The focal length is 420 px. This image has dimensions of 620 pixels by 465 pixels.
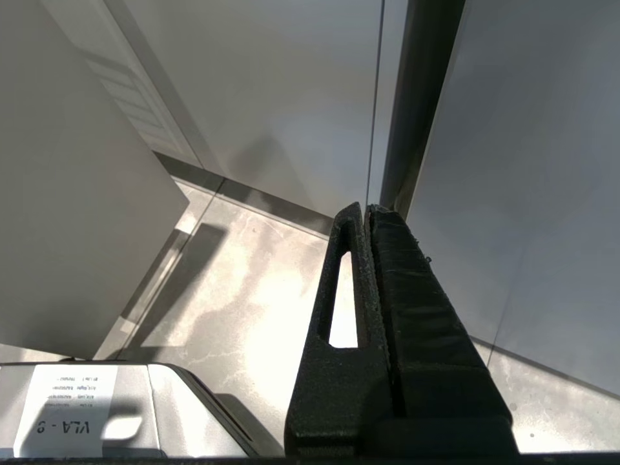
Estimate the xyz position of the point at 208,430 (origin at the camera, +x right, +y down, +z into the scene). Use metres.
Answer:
(-0.113, 0.220, 0.465)

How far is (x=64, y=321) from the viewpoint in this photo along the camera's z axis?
0.581 metres

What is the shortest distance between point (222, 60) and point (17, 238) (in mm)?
296

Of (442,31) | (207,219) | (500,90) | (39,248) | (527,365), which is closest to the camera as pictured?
(500,90)

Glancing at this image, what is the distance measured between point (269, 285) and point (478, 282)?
42.9cm

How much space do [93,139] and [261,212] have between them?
0.379 m

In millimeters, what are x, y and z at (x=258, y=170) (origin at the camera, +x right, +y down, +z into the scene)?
(-83, -99, 672)

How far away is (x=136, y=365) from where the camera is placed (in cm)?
50.4

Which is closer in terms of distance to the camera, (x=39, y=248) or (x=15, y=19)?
(x=15, y=19)

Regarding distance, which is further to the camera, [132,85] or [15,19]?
[132,85]

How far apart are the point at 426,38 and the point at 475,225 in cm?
16.6

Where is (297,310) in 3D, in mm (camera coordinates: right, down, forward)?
(-23, 146, 772)

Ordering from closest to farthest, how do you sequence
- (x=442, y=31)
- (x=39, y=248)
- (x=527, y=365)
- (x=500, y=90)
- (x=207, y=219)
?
(x=500, y=90)
(x=442, y=31)
(x=39, y=248)
(x=527, y=365)
(x=207, y=219)

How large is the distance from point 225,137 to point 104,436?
1.346ft

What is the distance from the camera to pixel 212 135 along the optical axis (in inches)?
24.99

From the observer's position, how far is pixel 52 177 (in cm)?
48.2

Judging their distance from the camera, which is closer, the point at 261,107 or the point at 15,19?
the point at 15,19

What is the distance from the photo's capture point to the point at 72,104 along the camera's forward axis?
470mm

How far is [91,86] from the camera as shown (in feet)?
1.587

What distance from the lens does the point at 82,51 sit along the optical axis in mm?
587

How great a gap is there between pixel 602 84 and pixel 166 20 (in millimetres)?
418

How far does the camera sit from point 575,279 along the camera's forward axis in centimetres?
36.5

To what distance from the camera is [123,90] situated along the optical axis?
0.634m
